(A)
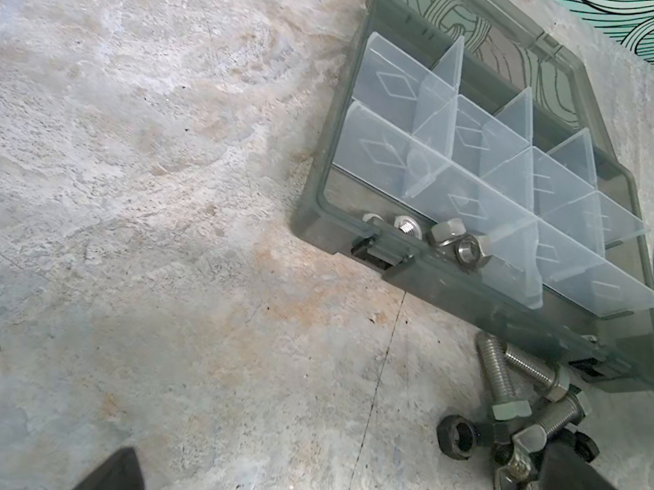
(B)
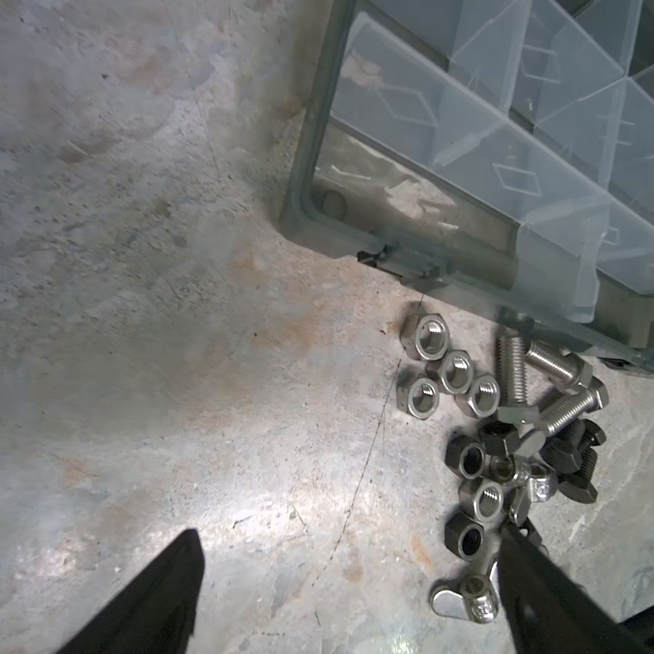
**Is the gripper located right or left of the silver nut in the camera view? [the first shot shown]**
Left.

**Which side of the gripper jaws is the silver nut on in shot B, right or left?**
Right.

